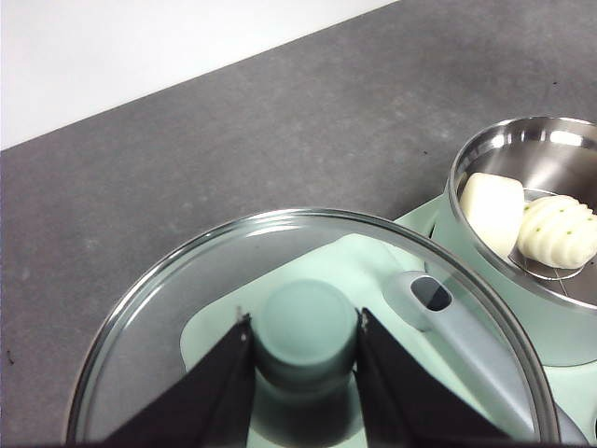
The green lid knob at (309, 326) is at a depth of 4 in.
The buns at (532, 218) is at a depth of 12 in.
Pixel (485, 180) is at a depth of 12 in.
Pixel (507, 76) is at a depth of 22 in.
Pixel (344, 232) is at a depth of 7 in.
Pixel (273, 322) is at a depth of 4 in.
